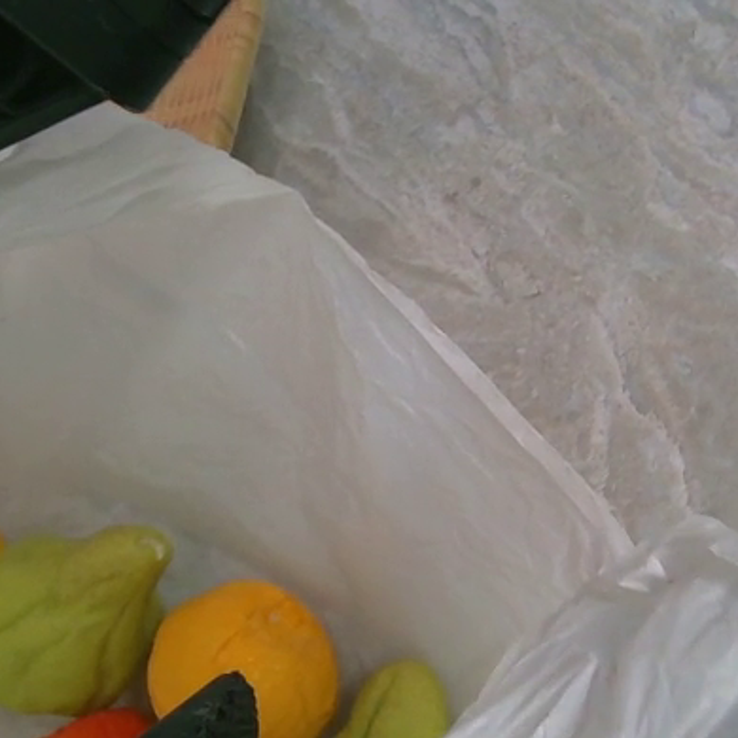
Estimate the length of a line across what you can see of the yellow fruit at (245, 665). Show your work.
Actual size ~ 6.9 cm
Endpoints: (163, 623), (334, 710)
Size in the image = sqrt((334 - 163)**2 + (710 - 623)**2) = 192 px
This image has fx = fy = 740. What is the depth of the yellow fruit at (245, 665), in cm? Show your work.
Depth = focal length * actual size / size in the image = 740 * 6.9 / 192 = 26.6 cm
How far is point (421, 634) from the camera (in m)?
0.293
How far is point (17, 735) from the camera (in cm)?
30.0
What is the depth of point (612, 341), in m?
0.315
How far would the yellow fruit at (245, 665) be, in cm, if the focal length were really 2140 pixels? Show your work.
Depth = focal length * actual size / size in the image = 2140 * 6.9 / 192 = 76.9 cm
